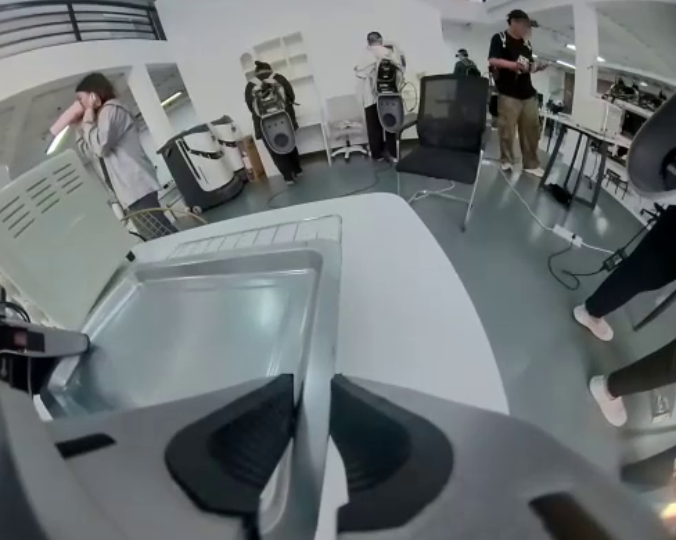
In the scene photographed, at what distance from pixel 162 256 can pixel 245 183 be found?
3.159 m

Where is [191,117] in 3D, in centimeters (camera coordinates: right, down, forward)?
(-253.2, -280.4, 267.6)

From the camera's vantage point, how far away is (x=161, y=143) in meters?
2.037

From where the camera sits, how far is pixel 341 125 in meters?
2.614

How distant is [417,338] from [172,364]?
0.198 metres

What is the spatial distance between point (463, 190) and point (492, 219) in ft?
1.547

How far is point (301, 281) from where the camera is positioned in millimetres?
164

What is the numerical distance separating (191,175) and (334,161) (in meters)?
1.974

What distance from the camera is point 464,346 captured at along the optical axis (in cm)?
13.9

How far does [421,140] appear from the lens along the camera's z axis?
4.387 ft

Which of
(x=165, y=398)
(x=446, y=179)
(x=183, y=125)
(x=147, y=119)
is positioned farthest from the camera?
(x=183, y=125)

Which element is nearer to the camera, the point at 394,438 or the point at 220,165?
the point at 394,438

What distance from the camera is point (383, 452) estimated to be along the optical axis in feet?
0.209

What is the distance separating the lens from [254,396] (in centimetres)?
7.4

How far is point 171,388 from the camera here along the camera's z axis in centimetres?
11.9

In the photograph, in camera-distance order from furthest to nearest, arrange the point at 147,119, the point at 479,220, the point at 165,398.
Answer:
the point at 147,119, the point at 479,220, the point at 165,398

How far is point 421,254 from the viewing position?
21.1 cm

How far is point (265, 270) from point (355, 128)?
3167mm

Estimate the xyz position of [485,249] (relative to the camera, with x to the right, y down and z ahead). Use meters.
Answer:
(0.938, -0.127, 1.198)

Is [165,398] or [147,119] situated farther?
[147,119]

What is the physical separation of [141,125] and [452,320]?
574.1 centimetres

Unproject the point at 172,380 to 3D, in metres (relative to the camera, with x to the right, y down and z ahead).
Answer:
(-0.130, 0.089, 0.123)

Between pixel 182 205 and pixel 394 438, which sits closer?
pixel 394 438
